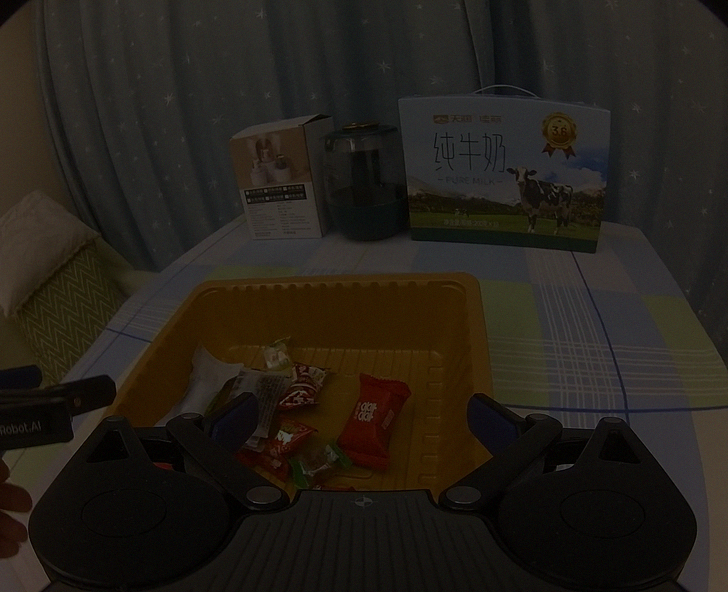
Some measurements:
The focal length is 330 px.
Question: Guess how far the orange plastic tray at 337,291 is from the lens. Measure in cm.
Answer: 28.5 cm

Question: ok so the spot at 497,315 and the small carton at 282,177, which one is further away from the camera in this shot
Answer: The small carton at 282,177

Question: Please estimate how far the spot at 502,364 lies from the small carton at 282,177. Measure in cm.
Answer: 39.6 cm

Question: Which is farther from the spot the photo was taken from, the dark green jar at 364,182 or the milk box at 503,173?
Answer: The dark green jar

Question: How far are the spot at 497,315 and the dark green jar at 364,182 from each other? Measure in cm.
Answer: 25.0 cm

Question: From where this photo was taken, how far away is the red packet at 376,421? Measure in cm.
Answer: 21.6 cm

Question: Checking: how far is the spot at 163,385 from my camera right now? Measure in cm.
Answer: 25.2 cm

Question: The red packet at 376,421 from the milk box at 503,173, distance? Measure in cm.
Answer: 33.7 cm

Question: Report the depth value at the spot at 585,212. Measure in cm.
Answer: 36.2 cm

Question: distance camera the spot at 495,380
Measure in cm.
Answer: 26.4 cm

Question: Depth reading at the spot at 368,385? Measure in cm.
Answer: 24.5 cm

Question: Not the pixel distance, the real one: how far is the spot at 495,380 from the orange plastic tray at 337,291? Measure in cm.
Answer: 15.2 cm

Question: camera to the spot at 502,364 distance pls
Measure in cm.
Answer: 27.5 cm

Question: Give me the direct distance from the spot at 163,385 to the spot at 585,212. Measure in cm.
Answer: 51.1 cm

